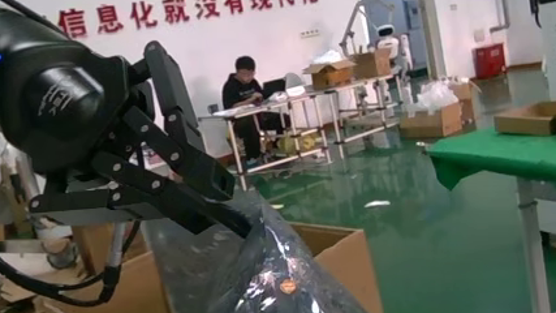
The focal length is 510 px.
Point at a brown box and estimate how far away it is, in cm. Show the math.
Pixel: (328, 74)
Opposite edges: (311, 78), (352, 72)
Size in the image = √((352 − 311)² + (78 − 72)²) = 41 px
Actual size ≈ 39.5 cm
Distance = focal length × actual size ÷ size in the image = 510 × 39.5 ÷ 41 = 491.3 cm
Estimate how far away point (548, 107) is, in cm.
155.7
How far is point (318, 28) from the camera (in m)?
6.08
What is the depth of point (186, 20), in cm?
537.7
